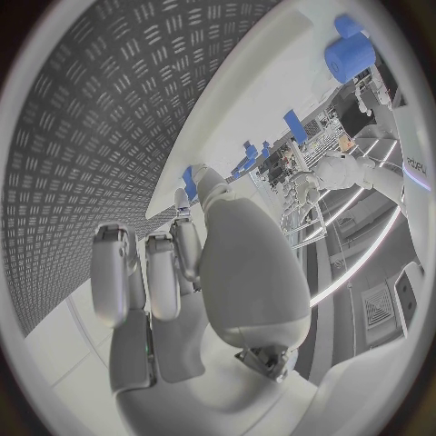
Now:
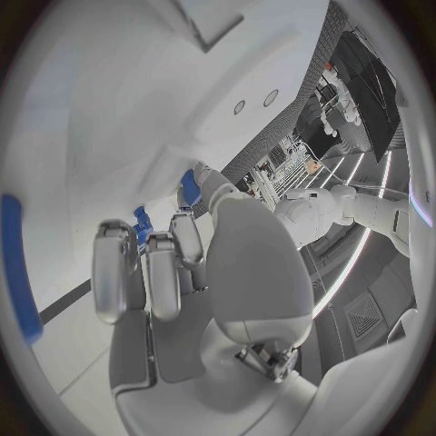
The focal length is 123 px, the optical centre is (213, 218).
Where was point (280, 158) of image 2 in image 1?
[313, 130]
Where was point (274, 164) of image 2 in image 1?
[308, 136]
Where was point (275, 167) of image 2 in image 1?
[308, 138]
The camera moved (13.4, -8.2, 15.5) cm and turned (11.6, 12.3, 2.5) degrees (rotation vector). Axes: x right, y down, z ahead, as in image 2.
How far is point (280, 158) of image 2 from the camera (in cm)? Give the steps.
In image 1: (313, 130)
Lens distortion: too large to triangulate
Depth ≈ 257.6 cm
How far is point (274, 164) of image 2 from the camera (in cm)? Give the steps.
In image 1: (308, 136)
Lens distortion: too large to triangulate
Depth ≈ 265.8 cm
